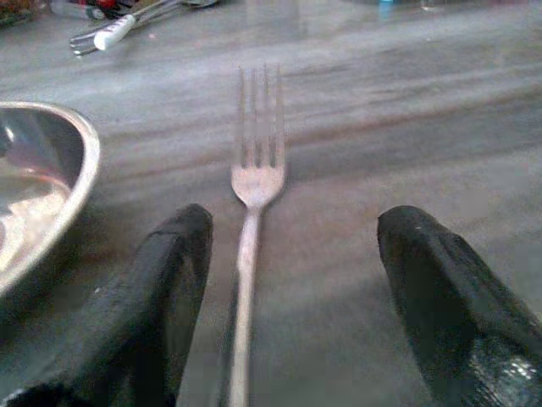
Question: Which one is closer to the lens, the fork near (x=250, y=213) or the spot at pixel (x=33, y=73), in this image?
Answer: the fork near (x=250, y=213)

Question: In terms of depth, which comes first from the camera: the spot at pixel (x=242, y=242) or the spot at pixel (x=257, y=30)?
Answer: the spot at pixel (x=242, y=242)

Question: Distance between the spot at pixel (x=349, y=108) and the fork near (x=250, y=213) please
Answer: 0.083 metres

Question: The spot at pixel (x=349, y=108) is how far from the camera?
Answer: 0.169 metres

Question: Report the depth value at the spot at pixel (x=198, y=48).
Answer: 0.249 metres

Question: Looking at this photo, what's the depth of the spot at pixel (x=231, y=303)?
Answer: 0.093 metres

